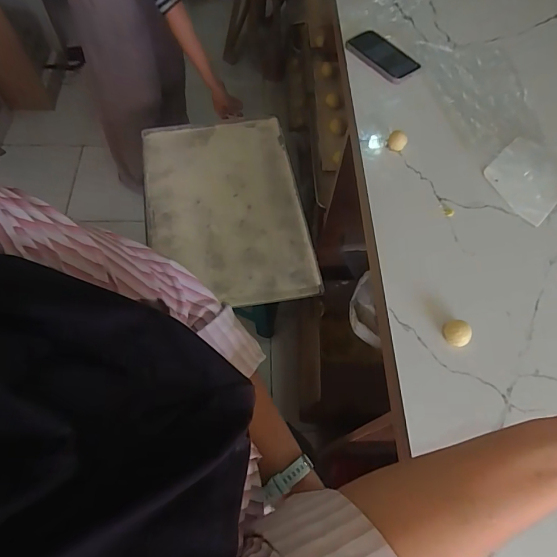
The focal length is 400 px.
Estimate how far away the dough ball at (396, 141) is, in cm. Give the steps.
Edges: (397, 130), (397, 152)
Physical size ≈ 3.9 cm
Apparent size = 152 - 130 = 22 px
Depth = focal length · physical size / apparent size = 400 · 3.9 / 22 = 70.9 cm
